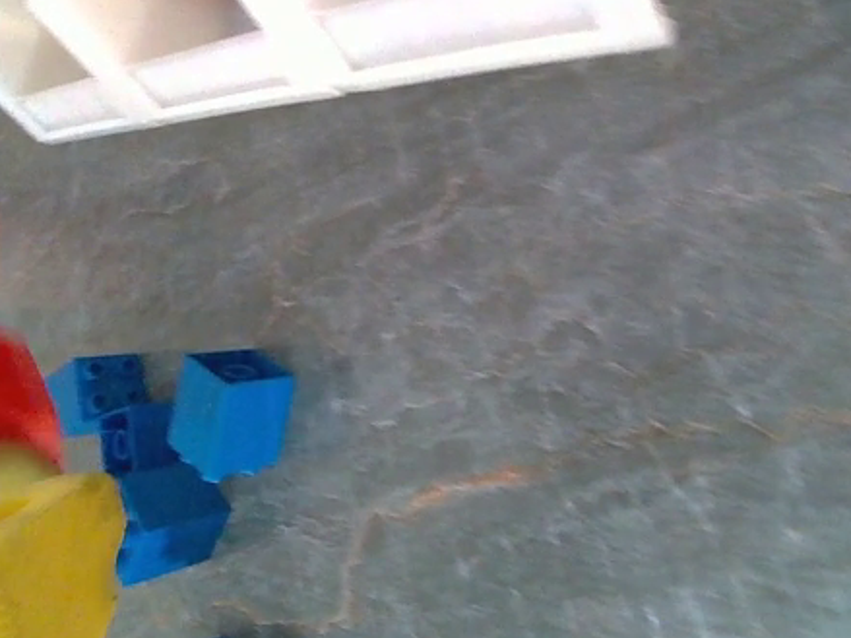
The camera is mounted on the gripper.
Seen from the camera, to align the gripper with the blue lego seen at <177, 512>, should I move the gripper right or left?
left
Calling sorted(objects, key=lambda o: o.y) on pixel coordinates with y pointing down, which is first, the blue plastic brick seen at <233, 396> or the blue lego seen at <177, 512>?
the blue plastic brick
